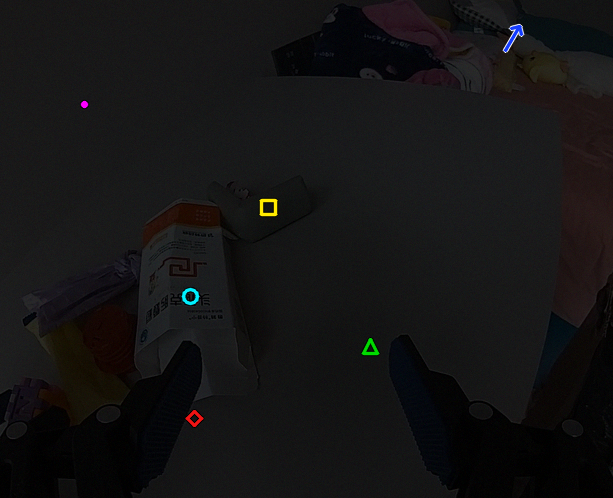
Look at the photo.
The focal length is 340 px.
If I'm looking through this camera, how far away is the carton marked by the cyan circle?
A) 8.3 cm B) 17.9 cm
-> B)
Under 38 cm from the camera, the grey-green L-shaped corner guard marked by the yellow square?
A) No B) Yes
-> B)
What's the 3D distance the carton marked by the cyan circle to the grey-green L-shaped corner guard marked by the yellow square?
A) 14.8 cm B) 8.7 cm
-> B)
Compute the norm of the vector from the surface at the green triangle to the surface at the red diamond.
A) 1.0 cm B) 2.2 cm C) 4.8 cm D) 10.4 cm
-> D)
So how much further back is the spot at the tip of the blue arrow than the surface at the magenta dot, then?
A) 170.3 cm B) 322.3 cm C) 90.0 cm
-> C)
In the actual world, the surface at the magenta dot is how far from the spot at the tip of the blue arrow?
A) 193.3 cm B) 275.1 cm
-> A)
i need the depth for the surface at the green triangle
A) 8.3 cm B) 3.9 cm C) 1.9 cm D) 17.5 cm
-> D)
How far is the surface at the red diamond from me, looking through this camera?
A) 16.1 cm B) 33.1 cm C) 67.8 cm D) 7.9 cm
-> A)
